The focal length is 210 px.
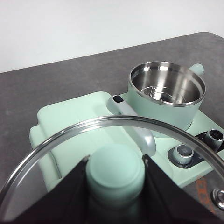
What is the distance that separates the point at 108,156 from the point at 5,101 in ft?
1.791

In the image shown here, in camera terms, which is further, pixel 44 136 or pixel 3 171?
pixel 3 171

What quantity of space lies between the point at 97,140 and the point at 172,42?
70.5 centimetres

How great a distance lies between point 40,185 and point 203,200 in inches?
10.13

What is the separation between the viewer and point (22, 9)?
0.596 metres

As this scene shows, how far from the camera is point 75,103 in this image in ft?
1.482

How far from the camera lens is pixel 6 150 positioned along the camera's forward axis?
18.05 inches

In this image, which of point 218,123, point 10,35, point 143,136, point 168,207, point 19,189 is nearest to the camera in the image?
point 168,207

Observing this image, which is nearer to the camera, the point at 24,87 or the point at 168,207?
the point at 168,207

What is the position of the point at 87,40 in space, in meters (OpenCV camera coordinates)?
(-0.087, -0.253, 0.757)

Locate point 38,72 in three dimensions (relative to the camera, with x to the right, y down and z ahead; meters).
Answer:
(-0.239, -0.128, 0.692)

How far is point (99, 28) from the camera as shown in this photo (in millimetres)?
750

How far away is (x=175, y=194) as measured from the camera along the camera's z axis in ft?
0.260

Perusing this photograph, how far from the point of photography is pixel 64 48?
2.402 feet

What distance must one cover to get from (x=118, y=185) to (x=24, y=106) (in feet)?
1.726

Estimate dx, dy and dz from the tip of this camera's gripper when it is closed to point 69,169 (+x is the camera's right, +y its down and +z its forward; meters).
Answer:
(-0.070, 0.059, 0.209)

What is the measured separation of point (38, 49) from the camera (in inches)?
27.17

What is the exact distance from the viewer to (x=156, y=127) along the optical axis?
7.40 inches

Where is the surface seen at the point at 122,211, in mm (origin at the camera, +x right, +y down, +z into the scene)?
(5, 48, 103)

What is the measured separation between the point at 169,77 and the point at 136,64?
0.910 ft

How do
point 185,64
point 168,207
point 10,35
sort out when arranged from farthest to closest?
point 185,64
point 10,35
point 168,207

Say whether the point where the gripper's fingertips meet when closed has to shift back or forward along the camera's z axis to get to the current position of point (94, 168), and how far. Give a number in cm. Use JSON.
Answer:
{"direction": "back", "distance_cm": 1.8}

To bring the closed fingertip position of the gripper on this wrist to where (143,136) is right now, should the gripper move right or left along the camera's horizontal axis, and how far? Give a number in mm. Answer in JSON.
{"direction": "right", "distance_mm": 49}

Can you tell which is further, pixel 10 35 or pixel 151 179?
pixel 10 35

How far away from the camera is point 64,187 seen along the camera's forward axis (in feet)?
0.284

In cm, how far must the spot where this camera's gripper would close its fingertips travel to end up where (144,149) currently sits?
23.7

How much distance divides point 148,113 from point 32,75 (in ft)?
1.425
